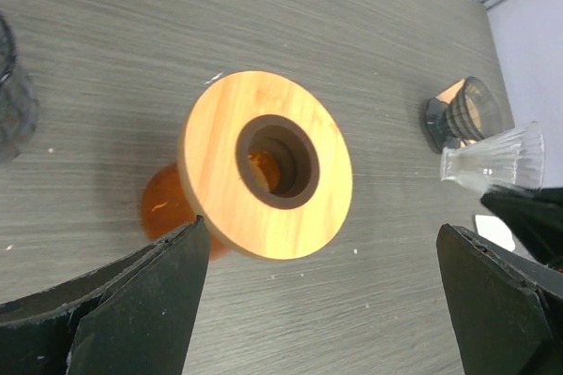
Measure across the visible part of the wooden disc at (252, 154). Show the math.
True span ≈ 11.8 cm
Endpoints: (197, 99), (334, 235)
Span in pixels = √((334 - 197)² + (235 - 99)²) = 193 px
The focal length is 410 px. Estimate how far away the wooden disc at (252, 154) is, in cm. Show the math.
Depth = focal length · true span / span in pixels = 410 · 11.8 / 193 = 25.1 cm
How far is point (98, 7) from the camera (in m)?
0.344
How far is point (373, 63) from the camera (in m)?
0.581
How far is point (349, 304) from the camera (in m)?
0.443
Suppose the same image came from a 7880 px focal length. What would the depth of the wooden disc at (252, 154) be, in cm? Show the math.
Depth = focal length · true span / span in pixels = 7880 · 11.8 / 193 = 481.8 cm
